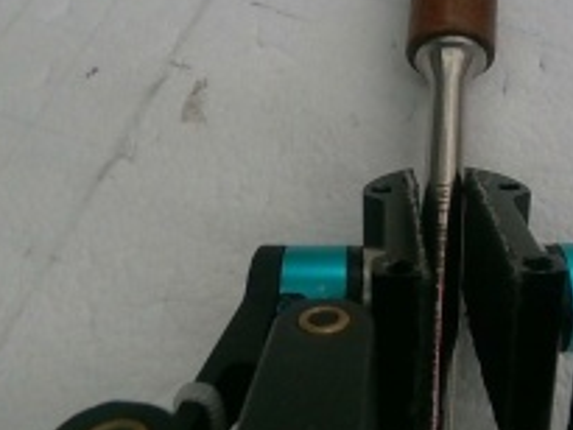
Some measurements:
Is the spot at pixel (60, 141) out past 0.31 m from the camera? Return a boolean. false
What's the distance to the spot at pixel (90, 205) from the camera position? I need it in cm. 12.8 cm
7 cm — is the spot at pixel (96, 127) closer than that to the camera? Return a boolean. false
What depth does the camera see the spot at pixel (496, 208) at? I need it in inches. 3.3 in
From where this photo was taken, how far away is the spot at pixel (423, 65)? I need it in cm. 10.8 cm
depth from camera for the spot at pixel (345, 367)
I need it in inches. 2.4 in
